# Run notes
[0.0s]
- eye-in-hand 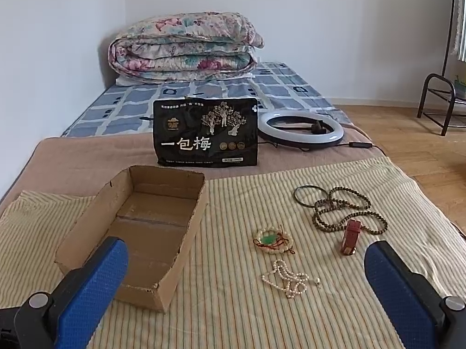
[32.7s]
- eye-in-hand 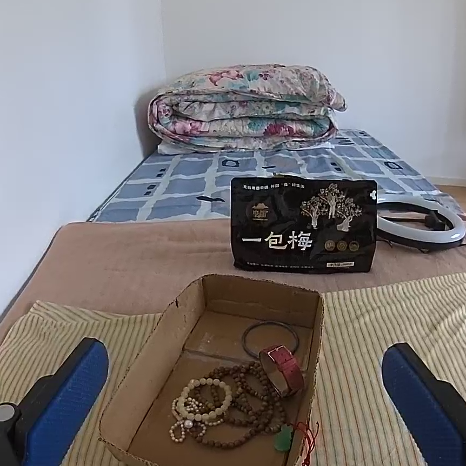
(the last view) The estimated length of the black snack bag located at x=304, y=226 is 9in.
